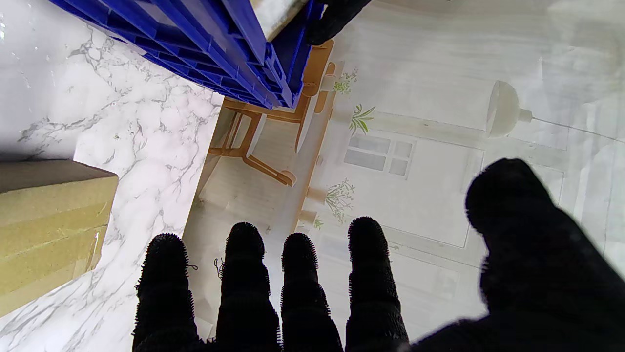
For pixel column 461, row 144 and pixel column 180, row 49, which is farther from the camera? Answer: Pixel column 461, row 144
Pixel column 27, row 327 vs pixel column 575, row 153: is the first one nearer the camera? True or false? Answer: True
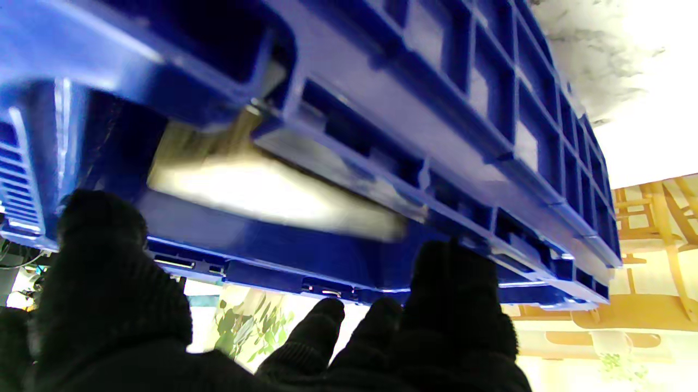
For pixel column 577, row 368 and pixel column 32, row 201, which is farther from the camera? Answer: Pixel column 577, row 368
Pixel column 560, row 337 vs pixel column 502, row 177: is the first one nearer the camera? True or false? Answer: False
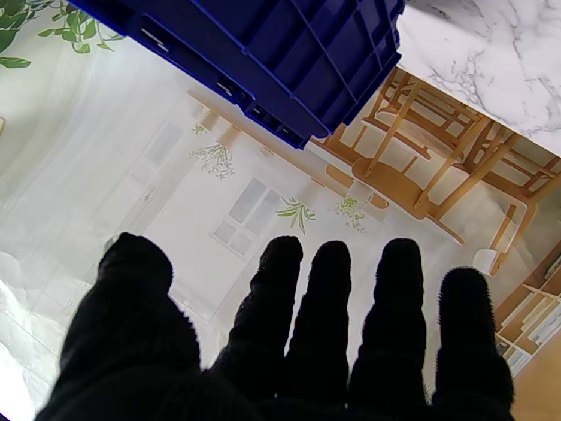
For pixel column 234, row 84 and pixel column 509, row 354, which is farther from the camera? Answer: Pixel column 509, row 354
